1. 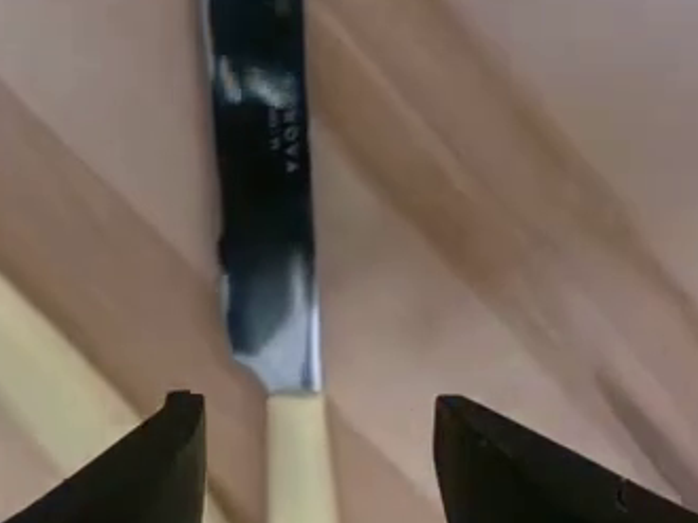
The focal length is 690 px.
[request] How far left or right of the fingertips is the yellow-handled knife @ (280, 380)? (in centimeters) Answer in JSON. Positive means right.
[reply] {"right_cm": -0.9}
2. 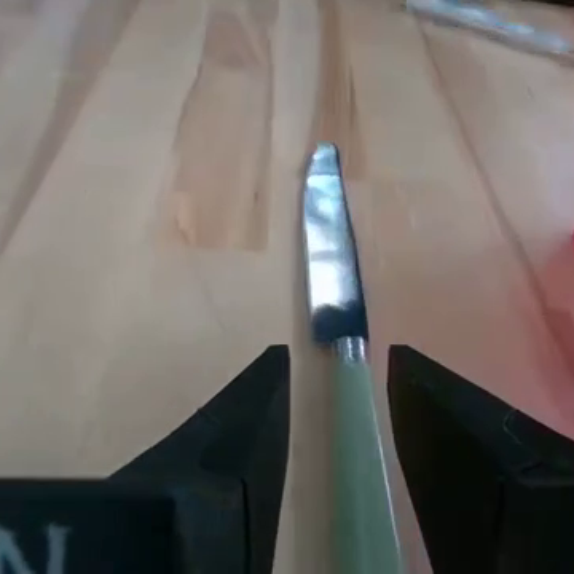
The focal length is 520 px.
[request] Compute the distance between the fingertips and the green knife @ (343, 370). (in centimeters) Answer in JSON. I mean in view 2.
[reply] {"result_cm": 4.8}
